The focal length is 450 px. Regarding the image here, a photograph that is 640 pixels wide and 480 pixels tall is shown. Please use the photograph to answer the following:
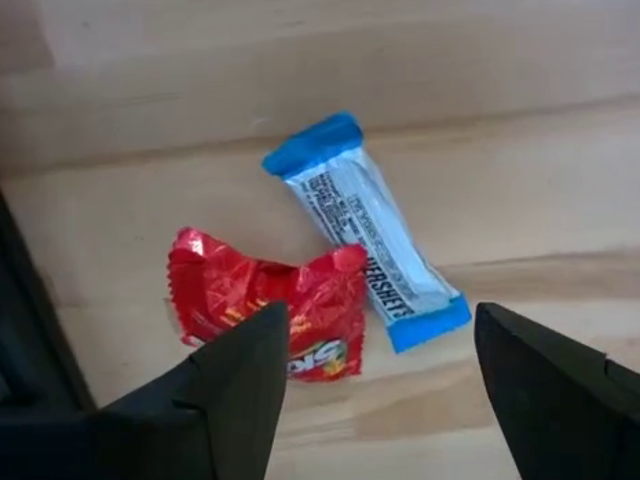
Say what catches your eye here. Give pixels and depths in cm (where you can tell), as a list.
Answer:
- red candy (266, 296)
- blue candy (368, 228): 14.7 cm

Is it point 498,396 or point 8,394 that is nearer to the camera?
point 498,396

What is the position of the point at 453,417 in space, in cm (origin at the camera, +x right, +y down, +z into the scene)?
(6.2, 8.2, 20.1)

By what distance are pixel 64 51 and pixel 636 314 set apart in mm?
234

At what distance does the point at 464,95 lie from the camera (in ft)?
0.479

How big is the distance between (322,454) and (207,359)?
161 millimetres

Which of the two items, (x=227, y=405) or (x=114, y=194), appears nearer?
(x=227, y=405)

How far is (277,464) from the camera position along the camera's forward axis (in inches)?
8.46

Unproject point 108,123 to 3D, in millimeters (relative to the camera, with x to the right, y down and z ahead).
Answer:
(-71, -39, 153)

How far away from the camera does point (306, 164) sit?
145 mm

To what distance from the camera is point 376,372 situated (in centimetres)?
19.2

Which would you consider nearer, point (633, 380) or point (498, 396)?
point (633, 380)

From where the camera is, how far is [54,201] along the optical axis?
0.541ft

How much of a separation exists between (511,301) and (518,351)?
0.102 m

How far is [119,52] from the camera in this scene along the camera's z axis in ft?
0.474

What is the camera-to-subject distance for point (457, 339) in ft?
0.604

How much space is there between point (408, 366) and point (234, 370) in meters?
0.135

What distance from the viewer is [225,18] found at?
139 mm
